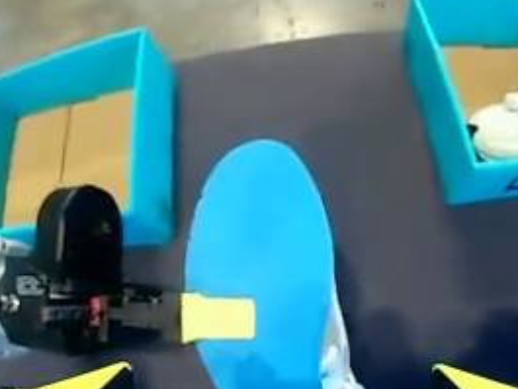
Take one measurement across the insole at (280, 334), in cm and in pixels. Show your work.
Physical span ≈ 7.0 cm
Endpoints: (198, 340), (325, 331)
Span in pixels = √((325 − 198)² + (340 − 331)²) = 127 px
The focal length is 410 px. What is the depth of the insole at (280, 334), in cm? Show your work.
Distance = focal length × physical span / span in pixels = 410 × 7.0 / 127 = 22.6 cm
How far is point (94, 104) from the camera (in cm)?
68.2
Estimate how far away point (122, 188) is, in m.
0.633
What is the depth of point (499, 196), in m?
0.549
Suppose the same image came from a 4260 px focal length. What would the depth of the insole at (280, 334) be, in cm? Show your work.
Distance = focal length × physical span / span in pixels = 4260 × 7.0 / 127 = 234.8 cm
